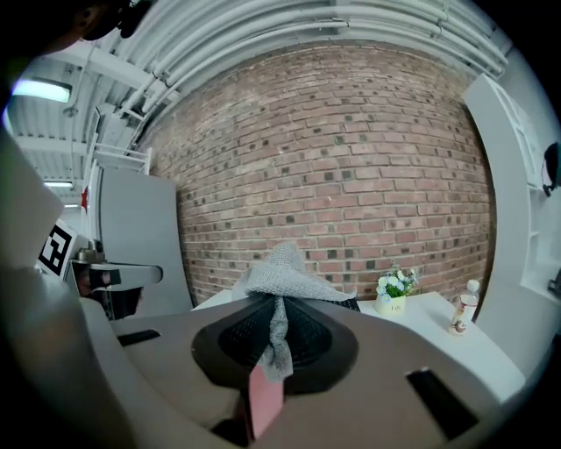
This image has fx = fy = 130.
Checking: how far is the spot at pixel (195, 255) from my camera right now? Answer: Approx. 83.1 centimeters.
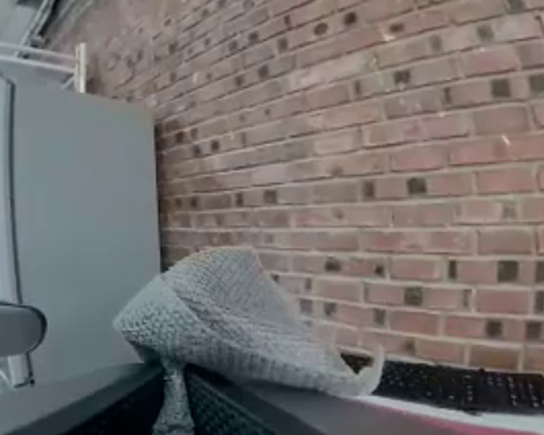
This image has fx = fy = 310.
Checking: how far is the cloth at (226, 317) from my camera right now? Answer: Approx. 10.4 centimeters.
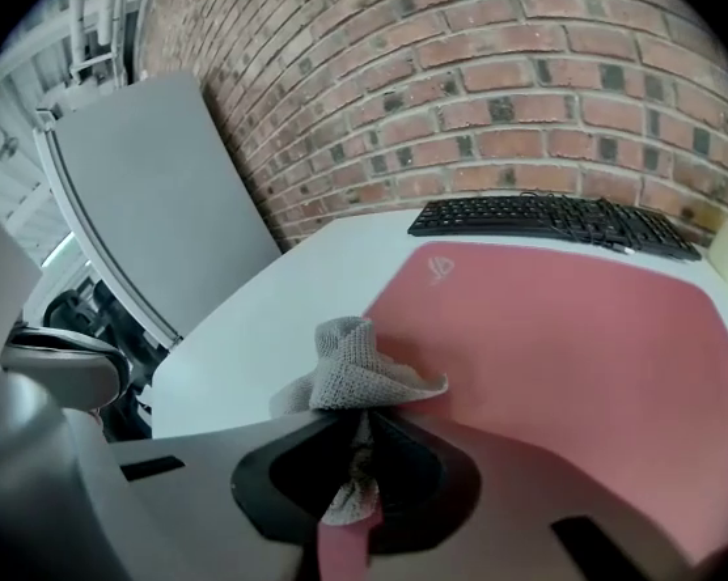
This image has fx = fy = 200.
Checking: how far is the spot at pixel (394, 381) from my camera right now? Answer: Approx. 9.8 centimeters.
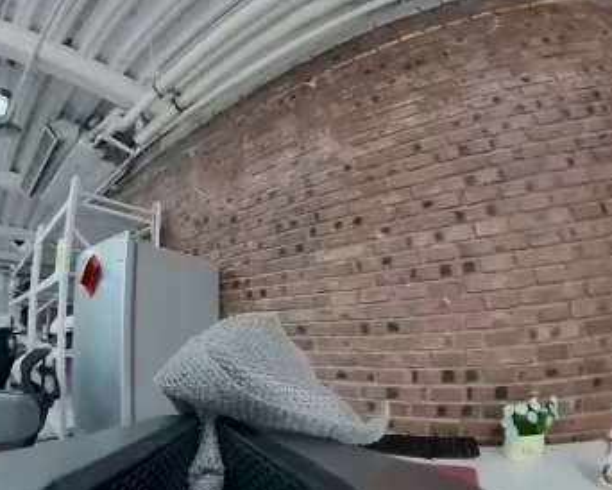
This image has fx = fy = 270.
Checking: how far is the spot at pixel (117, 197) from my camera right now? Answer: Approx. 206.8 centimeters.
